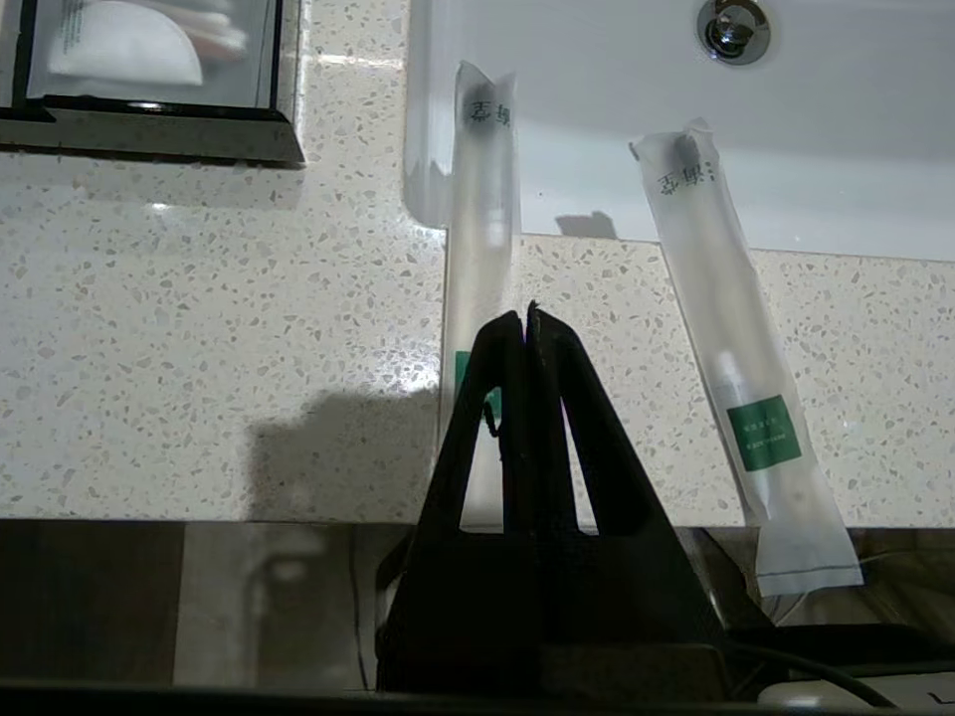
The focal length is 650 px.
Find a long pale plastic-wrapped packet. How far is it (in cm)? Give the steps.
Pixel: (809, 563)
Edges: (666, 133), (812, 589)
Apparent span = √((812 − 666)² + (589 − 133)²) = 479 px
Physical span ≈ 21.0 cm
Distance from the camera = focal length × physical span / apparent span = 650 × 21.0 / 479 = 28.5 cm
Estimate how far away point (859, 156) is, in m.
0.421
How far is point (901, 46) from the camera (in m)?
0.427
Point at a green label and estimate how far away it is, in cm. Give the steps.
Pixel: (760, 419)
Edges: (755, 403), (774, 465)
Apparent span = √((774 − 755)² + (465 − 403)²) = 65 px
Physical span ≈ 2.7 cm
Distance from the camera = focal length × physical span / apparent span = 650 × 2.7 / 65 = 27.0 cm
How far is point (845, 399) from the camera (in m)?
0.301
